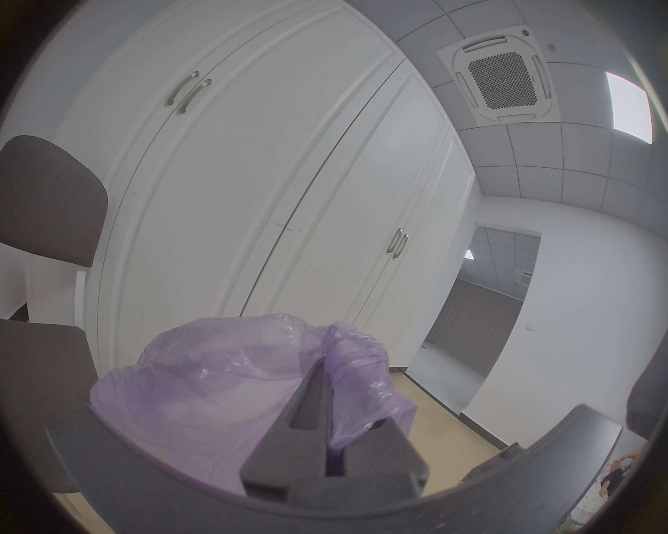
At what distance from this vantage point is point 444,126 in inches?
25.23

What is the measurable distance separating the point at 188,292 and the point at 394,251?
678 millimetres

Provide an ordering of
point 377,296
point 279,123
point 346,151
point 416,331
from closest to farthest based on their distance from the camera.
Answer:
point 279,123, point 346,151, point 377,296, point 416,331

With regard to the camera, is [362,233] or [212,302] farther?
[362,233]

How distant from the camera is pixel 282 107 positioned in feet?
1.170

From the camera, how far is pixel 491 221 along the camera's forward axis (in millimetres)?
2008

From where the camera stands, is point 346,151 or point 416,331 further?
point 416,331

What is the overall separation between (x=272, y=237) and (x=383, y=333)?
64.5cm

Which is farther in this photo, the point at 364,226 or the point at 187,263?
the point at 364,226

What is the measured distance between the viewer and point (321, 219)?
49.8cm

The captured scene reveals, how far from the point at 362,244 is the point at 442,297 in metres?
2.187

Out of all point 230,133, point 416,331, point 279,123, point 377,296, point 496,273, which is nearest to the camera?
point 230,133

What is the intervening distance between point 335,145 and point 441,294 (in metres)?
2.345

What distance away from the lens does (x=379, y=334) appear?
0.778 metres

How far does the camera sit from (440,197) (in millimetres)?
738

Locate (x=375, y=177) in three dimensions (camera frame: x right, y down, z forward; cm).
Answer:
(13.5, -29.5, 54.2)

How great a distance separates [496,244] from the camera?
3.067 metres

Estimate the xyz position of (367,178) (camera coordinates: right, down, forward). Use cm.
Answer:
(10.7, -28.3, 53.0)

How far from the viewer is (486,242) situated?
10.775 feet

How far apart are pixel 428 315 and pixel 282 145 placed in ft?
7.886

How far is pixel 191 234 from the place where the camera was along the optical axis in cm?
34.9

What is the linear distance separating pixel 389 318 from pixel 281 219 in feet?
2.053

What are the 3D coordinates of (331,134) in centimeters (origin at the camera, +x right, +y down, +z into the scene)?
(-0.5, -37.8, 43.7)
